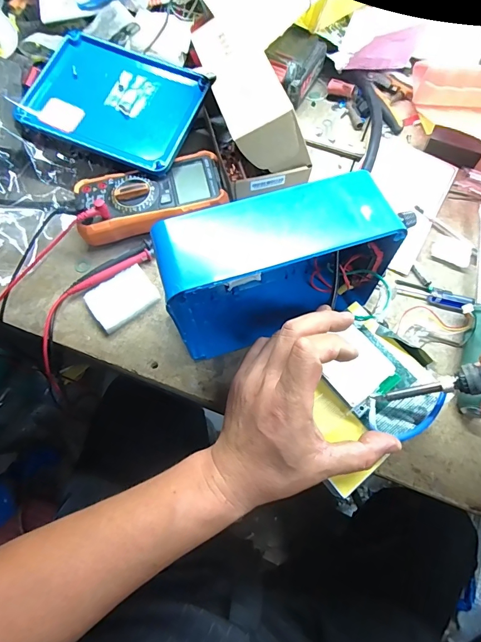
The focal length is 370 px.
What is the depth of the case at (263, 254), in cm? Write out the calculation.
Endpoints: (163, 292), (407, 228)
Physical span ≈ 24.2 cm
Apparent span = sqrt((407 - 163)^2 + (292 - 228)^2) = 252 px
Depth = focal length * physical span / apparent span = 370 * 24.2 / 252 = 35.5 cm
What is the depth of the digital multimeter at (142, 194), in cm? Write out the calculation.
Endpoints: (77, 230), (229, 193)
Physical span ≈ 18.4 cm
Apparent span = sqrt((229 - 77)^2 + (230 - 193)^2) = 156 px
Depth = focal length * physical span / apparent span = 370 * 18.4 / 156 = 43.6 cm
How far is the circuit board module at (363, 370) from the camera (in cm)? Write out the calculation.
Endpoints: (338, 333), (386, 380)
Physical span ≈ 5.9 cm
Apparent span = sqrt((386 - 338)^2 + (380 - 333)^2) = 67 px
Depth = focal length * physical span / apparent span = 370 * 5.9 / 67 = 32.6 cm
